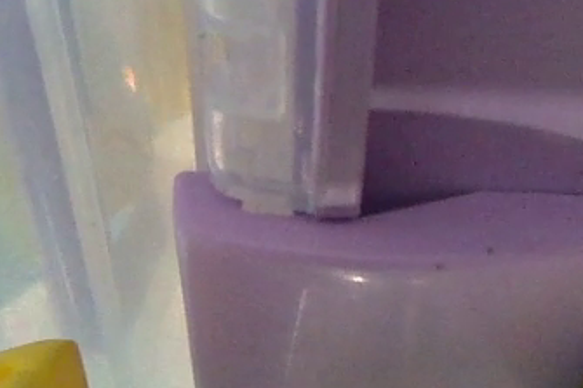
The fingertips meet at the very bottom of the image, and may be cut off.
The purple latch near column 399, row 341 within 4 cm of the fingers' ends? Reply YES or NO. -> YES.
